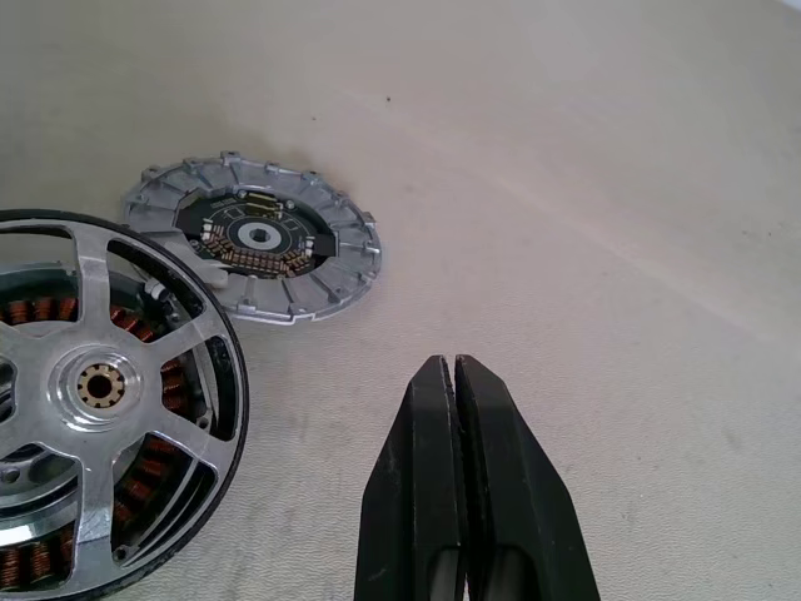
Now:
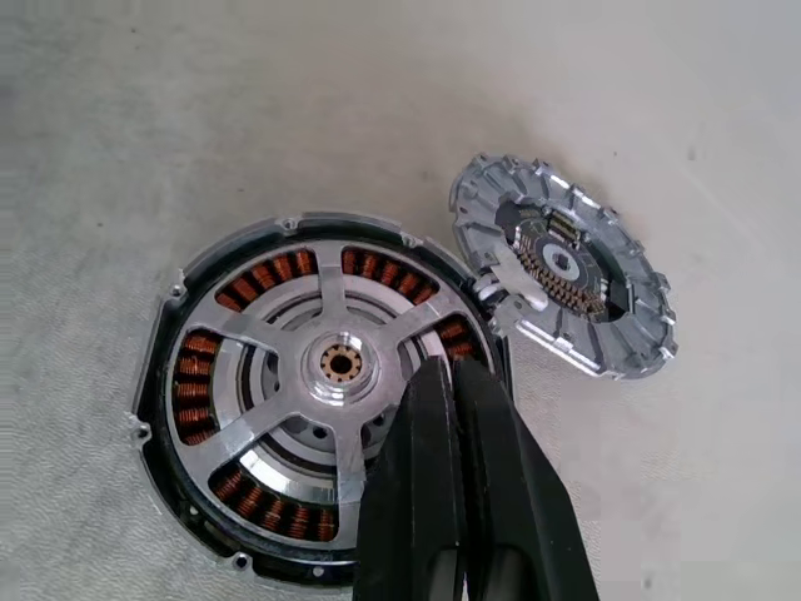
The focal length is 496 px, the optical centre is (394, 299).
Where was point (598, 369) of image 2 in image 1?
[290, 318]
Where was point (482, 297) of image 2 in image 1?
[155, 296]
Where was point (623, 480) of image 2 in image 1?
[369, 399]
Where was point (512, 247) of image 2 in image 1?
[196, 240]
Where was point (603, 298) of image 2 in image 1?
[309, 253]
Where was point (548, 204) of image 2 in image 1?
[242, 188]
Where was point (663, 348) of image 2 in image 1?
[365, 276]
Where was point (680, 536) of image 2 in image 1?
hidden
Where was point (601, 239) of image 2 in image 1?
[303, 201]
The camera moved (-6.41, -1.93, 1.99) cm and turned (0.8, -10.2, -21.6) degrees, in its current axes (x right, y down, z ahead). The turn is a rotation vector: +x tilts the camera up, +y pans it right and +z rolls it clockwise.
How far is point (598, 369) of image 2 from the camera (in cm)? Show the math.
Match in image 1: (290, 318)
Lens distortion: small
With the camera's turn undone = (290, 318) rotated by (-0.8, 10.2, 21.6) degrees = (377, 302)
Parallax in x = 377 - 598 = -221 px
Pixels from centre = 377 - 394 = -17 px
Depth = (focal length * move right - pixels from centre * move ahead) / parallax = (496 * (-6.41) - (-17) * 1.99) / (-221) = (-3179.36 - (-33.83)) / (-221) = -3145.53 / (-221) = 14.2 cm
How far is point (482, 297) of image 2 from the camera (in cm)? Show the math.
Match in image 1: (155, 296)
Lens distortion: small
With the camera's turn undone = (155, 296) rotated by (-0.8, 10.2, 21.6) degrees = (270, 236)
Parallax in x = 270 - 482 = -212 px
Pixels from centre = 270 - 394 = -124 px
Depth = (focal length * move right - pixels from centre * move ahead) / parallax = (496 * (-6.41) - (-124) * 1.99) / (-212) = (-3179.36 - (-246.76)) / (-212) = -2932.6 / (-212) = 13.8 cm
